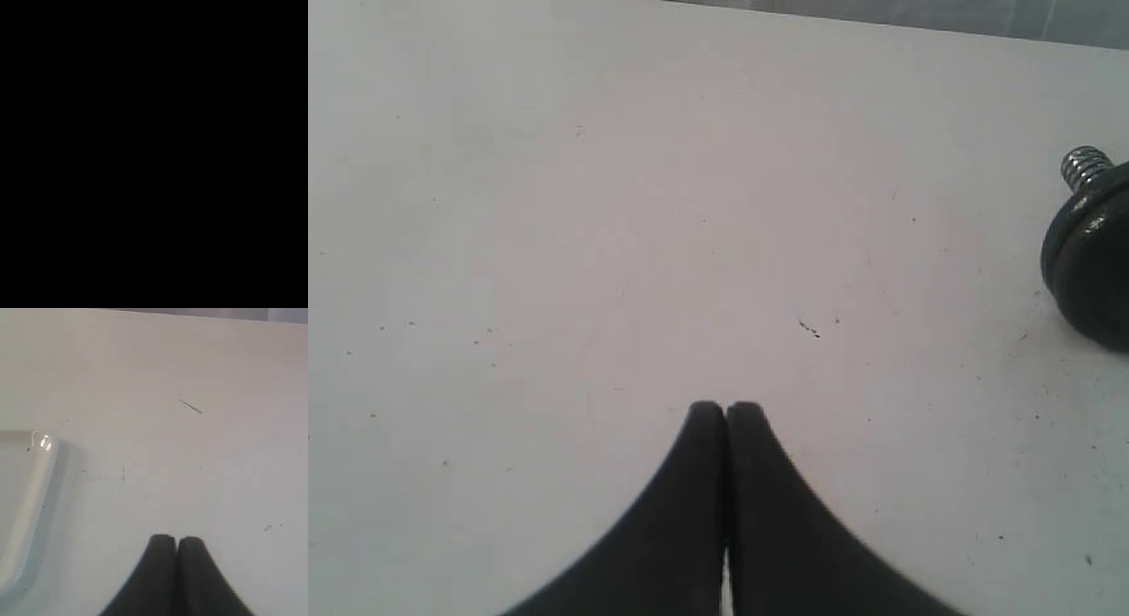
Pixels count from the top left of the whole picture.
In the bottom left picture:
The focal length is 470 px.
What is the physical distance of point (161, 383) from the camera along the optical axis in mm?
543

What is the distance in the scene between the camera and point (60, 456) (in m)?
0.43

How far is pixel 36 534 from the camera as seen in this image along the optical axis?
1.148ft

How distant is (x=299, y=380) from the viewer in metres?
0.54

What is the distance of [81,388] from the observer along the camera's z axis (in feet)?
1.77

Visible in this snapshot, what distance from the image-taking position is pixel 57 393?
529 millimetres

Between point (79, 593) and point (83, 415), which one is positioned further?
point (83, 415)

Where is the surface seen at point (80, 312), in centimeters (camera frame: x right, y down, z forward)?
(-11.9, -24.5, 76.3)

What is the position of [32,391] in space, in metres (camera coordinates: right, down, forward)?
(-0.137, -0.080, 0.536)

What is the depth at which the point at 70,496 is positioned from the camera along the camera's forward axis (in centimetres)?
38.2

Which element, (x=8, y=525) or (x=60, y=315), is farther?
(x=60, y=315)

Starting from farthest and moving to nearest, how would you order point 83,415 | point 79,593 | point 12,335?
point 12,335 > point 83,415 > point 79,593

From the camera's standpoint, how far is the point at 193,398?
511 millimetres

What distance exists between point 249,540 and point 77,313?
0.55 metres

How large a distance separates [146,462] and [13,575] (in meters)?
0.15

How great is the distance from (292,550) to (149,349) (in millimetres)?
385

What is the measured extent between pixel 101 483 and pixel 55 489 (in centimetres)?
3.8
